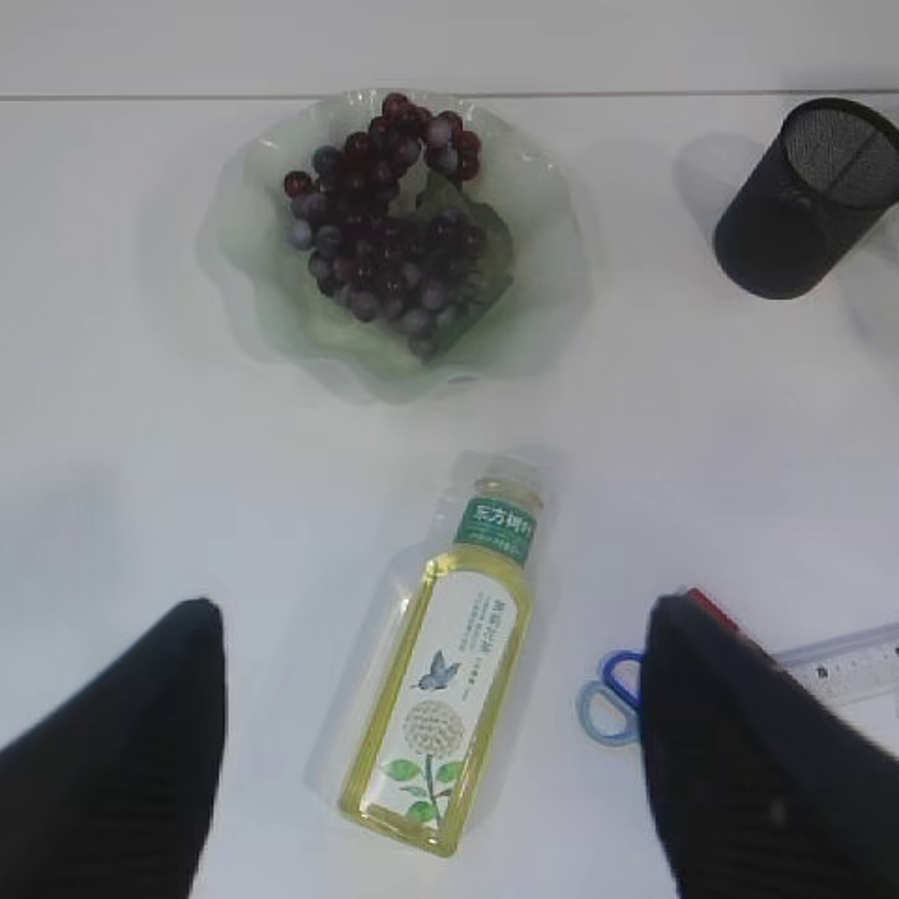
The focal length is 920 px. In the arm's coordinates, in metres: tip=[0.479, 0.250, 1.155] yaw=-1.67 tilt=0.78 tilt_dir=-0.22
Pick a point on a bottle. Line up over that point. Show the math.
Bottle: pixel (414, 776)
Spot straight below the gripper: (331, 777)
Error right in the picture ≈ 0.036 m
Error up in the picture ≈ 0.000 m
Picture right, in the arm's axes = (cos(yaw), sin(yaw)) = (cos(-1.67), sin(-1.67)) = (-0.099, -0.995)
Picture up, in the arm's axes = (-sin(yaw), cos(yaw)) = (0.995, -0.099)
Move = error right · picture right + error up · picture up = 0.036 · (-0.099, -0.995) + 0.000 · (0.995, -0.099) = (-0.004, -0.036) m
New position = tip + move = (0.479, 0.250) + (-0.004, -0.036) = (0.475, 0.214) m
Length of the move = √((-0.004)² + (-0.036)²) = 0.036 m
Lined up to begin with (within 0.02 m)? 0.036 ≥ 0.02, so no
